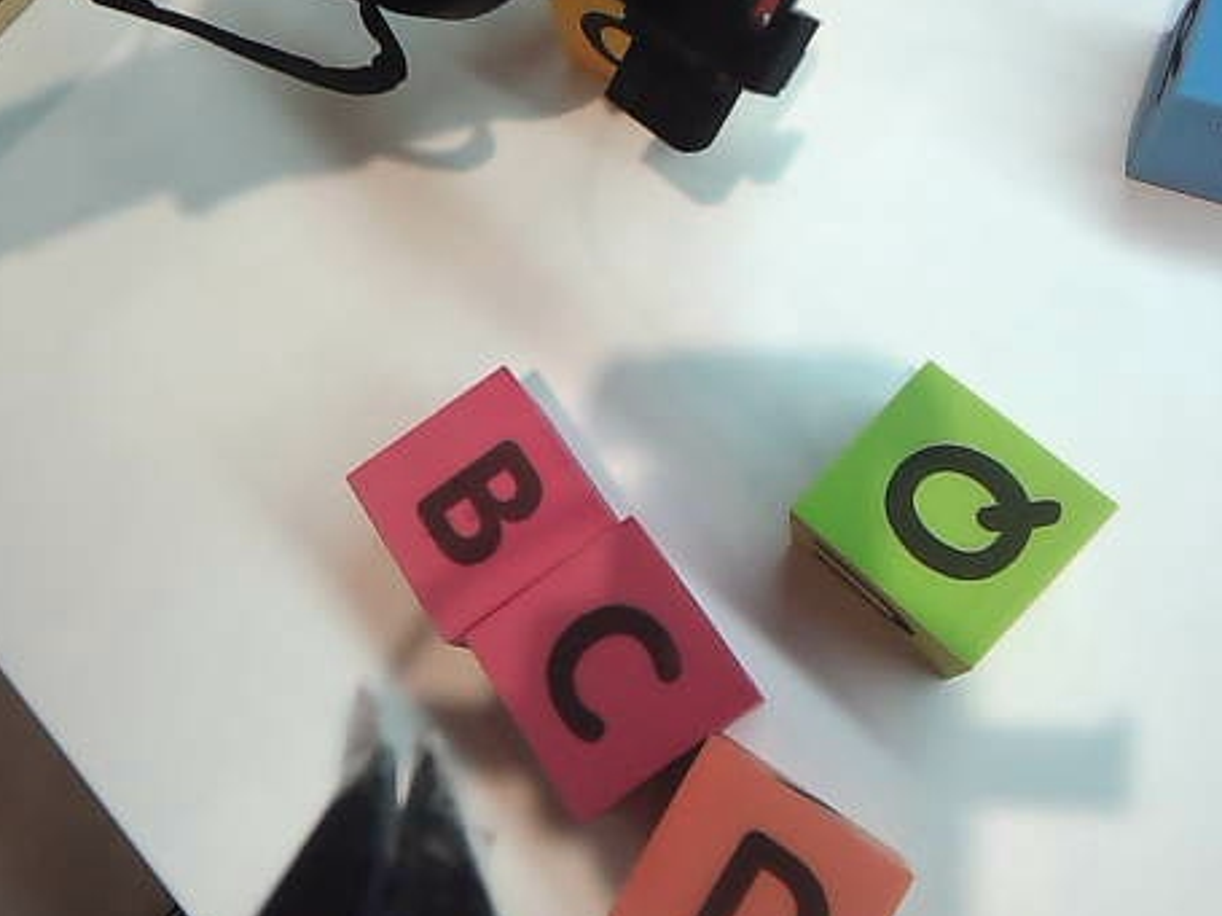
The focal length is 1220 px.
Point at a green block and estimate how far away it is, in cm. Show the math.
Location: (941, 511)
Opposite edges: (871, 599), (1023, 433)
Size in pixels = sqrt((1023 - 871)**2 + (599 - 433)**2) = 225 px
True size ~ 5.2 cm
Distance from the camera = focal length * true size / size in pixels = 1220 * 5.2 / 225 = 28.2 cm
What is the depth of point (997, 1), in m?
0.369
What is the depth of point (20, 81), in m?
0.442
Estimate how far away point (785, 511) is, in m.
0.336
